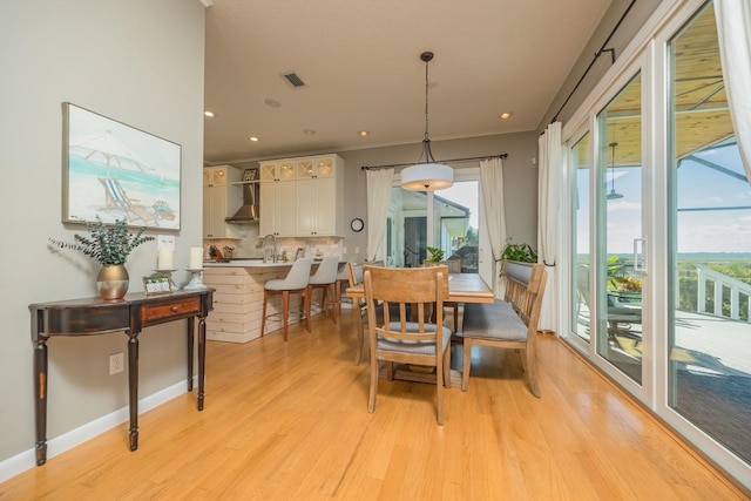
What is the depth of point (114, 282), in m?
1.44
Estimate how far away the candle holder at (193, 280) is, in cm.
195.9
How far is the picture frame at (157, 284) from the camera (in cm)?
164.6
